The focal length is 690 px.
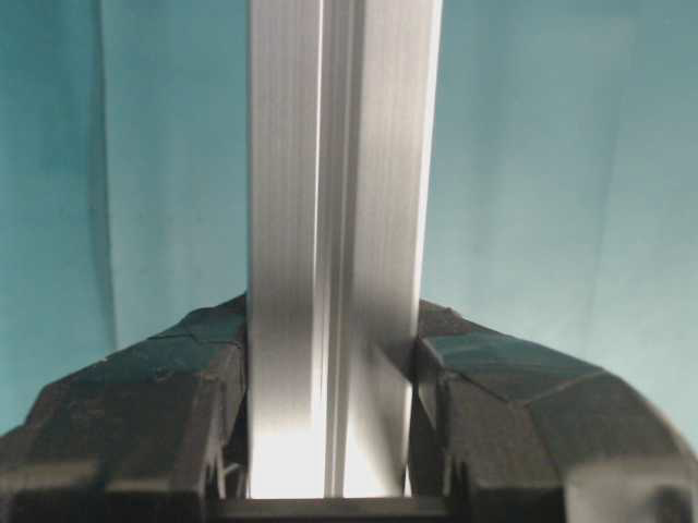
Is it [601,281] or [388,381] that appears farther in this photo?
[601,281]

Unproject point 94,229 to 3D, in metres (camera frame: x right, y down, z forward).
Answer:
(-0.164, -0.019, 0.469)

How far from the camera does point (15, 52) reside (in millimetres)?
437

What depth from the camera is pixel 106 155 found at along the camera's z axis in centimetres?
45.7

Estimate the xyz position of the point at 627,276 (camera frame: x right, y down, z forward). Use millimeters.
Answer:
(199, 13, 472)

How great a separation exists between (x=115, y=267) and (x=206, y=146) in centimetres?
10.6

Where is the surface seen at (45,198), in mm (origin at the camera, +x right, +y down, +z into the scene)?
(-194, -39, 461)

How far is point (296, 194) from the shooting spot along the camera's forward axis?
0.112 meters

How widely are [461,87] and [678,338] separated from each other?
0.232m

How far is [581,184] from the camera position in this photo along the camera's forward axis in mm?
459

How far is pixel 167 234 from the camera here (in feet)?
1.546

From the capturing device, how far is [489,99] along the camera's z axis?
0.449 meters

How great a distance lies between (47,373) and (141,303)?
0.288ft

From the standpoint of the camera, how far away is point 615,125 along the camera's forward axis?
0.449m

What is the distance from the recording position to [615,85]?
443 millimetres

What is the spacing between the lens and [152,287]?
1.573 feet

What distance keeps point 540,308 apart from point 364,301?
0.389 metres

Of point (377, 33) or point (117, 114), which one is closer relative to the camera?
point (377, 33)

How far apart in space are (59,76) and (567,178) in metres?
0.336

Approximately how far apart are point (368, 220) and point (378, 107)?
0.71 inches
